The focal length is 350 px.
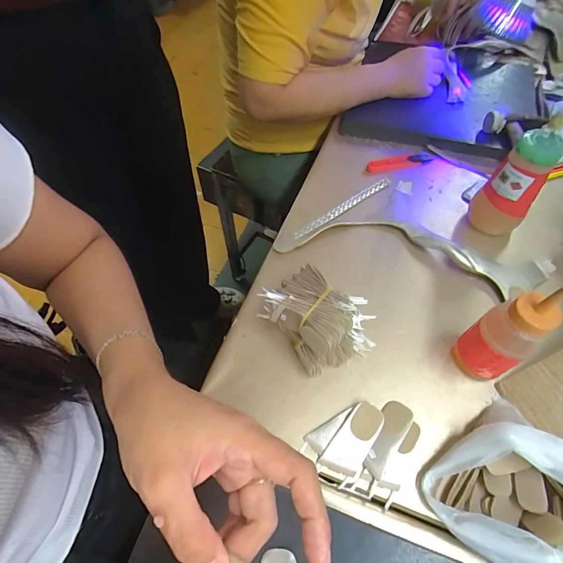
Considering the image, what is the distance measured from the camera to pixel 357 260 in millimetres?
467

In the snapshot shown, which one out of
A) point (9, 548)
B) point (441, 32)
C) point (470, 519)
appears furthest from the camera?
point (441, 32)

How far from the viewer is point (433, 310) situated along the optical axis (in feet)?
1.375

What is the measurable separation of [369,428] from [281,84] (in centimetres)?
48.6

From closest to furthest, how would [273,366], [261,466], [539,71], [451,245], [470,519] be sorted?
[261,466] → [470,519] → [273,366] → [451,245] → [539,71]

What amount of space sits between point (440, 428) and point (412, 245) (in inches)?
8.84

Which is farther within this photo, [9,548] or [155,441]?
[9,548]

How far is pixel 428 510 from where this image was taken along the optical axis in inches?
12.18

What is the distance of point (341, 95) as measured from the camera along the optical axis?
1.951 ft

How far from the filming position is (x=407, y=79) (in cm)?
59.6

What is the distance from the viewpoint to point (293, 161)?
712 mm

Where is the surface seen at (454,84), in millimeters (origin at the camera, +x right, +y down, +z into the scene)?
(295, -337, 604)

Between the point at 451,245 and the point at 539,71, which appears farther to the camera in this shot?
the point at 539,71

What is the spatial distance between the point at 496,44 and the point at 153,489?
0.863 m

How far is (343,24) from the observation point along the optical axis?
1.858 feet

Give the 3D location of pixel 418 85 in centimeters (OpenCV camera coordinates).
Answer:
(23.2, -33.2, 59.9)

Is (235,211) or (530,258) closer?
(530,258)

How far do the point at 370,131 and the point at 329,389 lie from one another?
0.445 m

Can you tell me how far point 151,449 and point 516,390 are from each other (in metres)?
0.349

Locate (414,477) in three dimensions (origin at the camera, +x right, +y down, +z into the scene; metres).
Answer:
(0.121, 0.178, 0.322)

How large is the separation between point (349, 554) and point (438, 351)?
21.1 centimetres

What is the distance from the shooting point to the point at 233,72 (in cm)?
64.2

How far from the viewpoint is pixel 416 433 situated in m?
0.340
